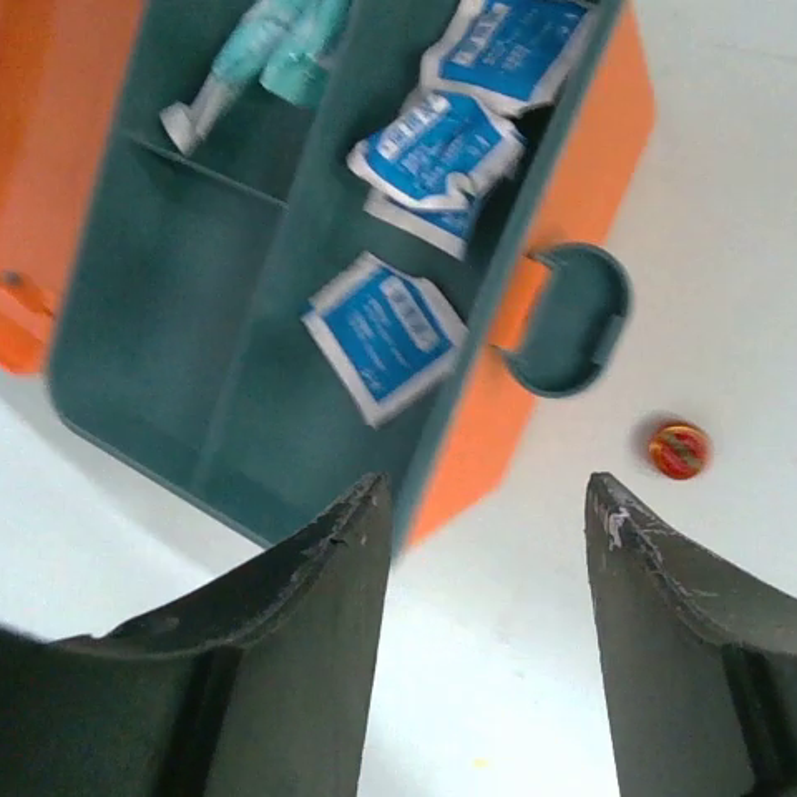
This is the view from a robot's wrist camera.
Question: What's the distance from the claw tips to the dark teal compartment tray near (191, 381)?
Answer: 0.172 m

